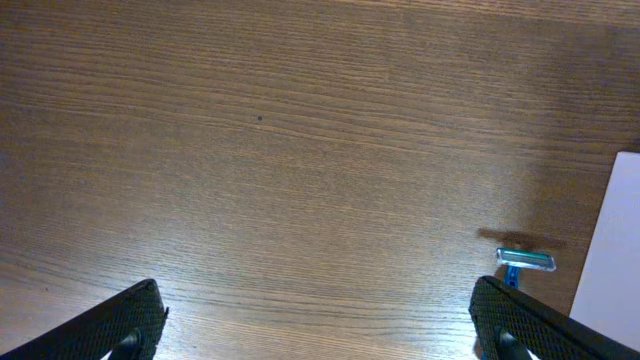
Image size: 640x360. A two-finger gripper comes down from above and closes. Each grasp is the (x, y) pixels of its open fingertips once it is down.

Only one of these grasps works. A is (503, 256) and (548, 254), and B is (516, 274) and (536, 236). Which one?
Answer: B

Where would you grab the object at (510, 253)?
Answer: [[513, 272], [523, 234]]

